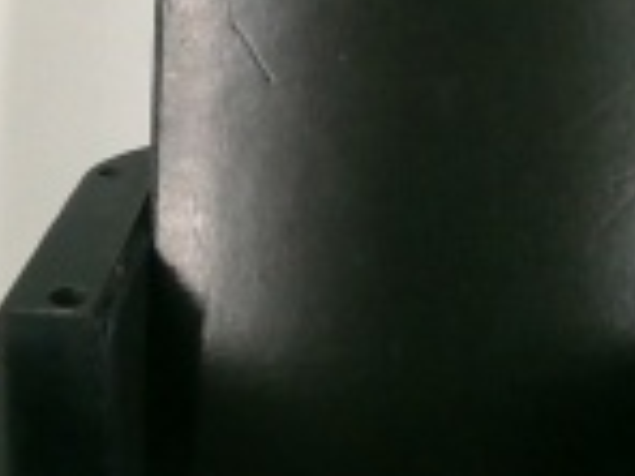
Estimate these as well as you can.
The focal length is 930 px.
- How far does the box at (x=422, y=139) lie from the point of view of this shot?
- 8.0 cm
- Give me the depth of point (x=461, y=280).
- 8.1 cm
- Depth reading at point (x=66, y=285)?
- 7.4 cm
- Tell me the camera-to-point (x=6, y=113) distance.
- 16.6 cm
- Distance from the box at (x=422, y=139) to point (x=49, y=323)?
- 3.4 cm
